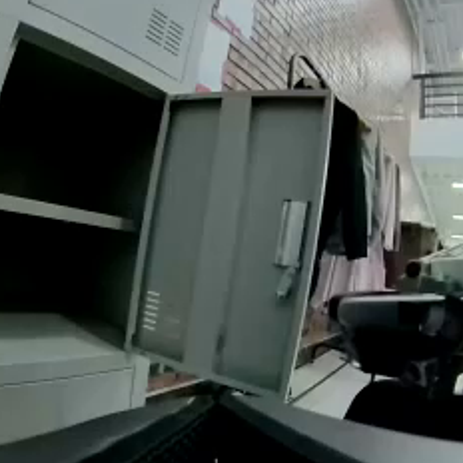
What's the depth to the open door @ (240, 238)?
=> I'd say 16in.
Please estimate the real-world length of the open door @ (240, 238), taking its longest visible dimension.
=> It's about 17in long.
